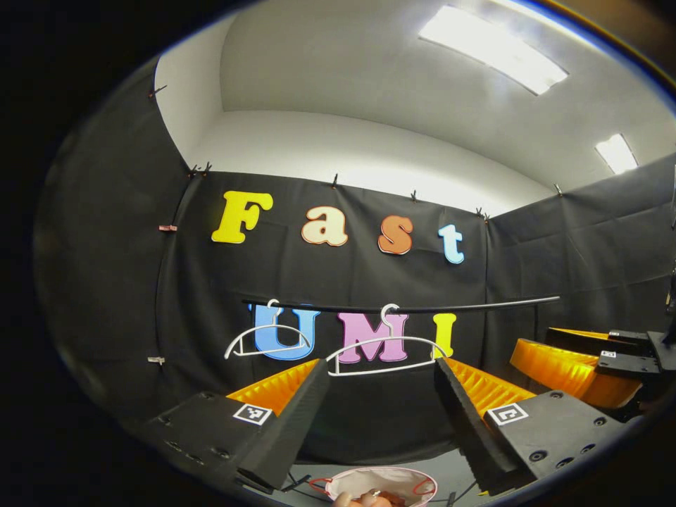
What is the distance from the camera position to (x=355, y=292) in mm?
1053

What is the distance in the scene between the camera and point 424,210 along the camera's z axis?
126.4 cm

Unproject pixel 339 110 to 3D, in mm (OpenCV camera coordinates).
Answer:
(-69, -1682, 1922)

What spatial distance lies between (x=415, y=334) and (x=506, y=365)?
609mm

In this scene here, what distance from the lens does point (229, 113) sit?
1855 mm

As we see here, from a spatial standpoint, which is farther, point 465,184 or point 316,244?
point 465,184

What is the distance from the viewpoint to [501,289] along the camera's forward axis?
100.2 centimetres

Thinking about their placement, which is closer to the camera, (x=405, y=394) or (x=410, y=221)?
(x=405, y=394)

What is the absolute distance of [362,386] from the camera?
0.898m

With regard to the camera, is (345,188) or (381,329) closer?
(381,329)

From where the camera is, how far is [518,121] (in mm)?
1319

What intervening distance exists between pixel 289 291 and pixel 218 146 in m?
1.716

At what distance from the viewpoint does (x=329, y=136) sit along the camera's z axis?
182.9cm

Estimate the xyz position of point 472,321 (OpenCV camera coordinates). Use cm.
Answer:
(75.8, 45.2, 107.0)

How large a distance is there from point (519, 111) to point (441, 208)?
161.9cm

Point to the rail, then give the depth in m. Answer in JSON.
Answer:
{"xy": [482, 306], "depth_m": 0.413}

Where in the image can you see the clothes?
(372, 498)

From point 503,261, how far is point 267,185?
142.3 centimetres

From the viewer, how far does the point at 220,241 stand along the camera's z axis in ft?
3.402
